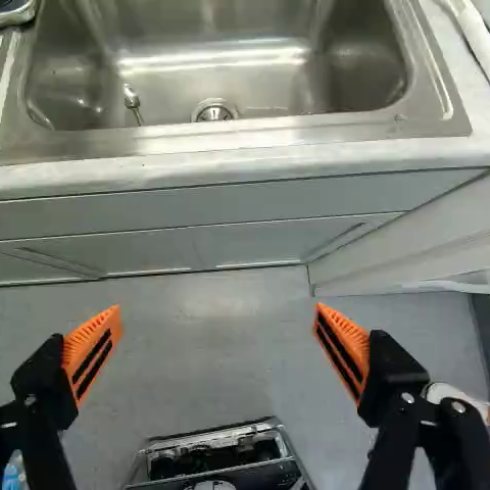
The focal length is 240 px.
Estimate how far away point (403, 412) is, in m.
0.097
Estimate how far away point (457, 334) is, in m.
1.067
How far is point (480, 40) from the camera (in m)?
0.304
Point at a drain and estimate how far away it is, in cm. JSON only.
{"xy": [211, 109], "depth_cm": 56.3}
